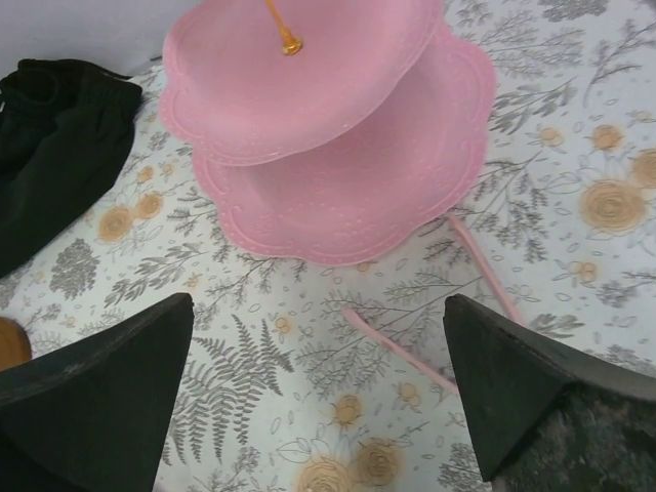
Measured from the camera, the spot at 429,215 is 32.7 cm away.
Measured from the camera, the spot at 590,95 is 34.3 cm away.
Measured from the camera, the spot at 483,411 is 11.5 cm away.
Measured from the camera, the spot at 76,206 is 44.1 cm away.
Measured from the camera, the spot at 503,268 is 31.7 cm away.
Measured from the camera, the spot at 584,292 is 29.7 cm away.
